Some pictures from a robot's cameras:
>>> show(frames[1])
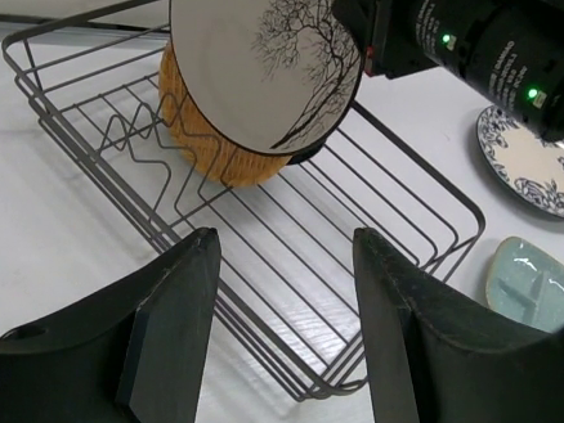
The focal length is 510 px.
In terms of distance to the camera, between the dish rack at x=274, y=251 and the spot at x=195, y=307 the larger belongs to the dish rack at x=274, y=251.
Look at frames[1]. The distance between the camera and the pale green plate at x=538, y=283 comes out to five hundred eighty-three millimetres.
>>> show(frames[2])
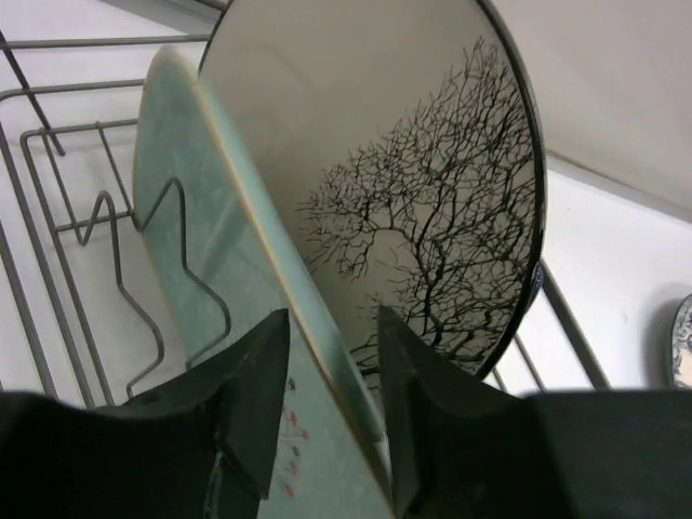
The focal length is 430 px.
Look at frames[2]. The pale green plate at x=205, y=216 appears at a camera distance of one hundred seventy-nine millimetres.
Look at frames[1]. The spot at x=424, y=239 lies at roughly five hundred eighty millimetres from the camera.
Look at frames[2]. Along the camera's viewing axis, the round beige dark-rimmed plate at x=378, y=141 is one hundred seventy-seven millimetres out.
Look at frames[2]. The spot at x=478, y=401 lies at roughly seventy millimetres from the camera.
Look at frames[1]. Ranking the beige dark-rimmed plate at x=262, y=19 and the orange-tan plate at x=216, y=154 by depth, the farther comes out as the orange-tan plate.
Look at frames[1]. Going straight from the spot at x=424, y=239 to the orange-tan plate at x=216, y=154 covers two hundred fifty-seven millimetres.
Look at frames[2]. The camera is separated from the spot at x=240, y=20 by two hundred four millimetres.
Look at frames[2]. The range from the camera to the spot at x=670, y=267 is five hundred millimetres.
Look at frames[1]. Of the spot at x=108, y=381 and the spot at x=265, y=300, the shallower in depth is the spot at x=108, y=381.
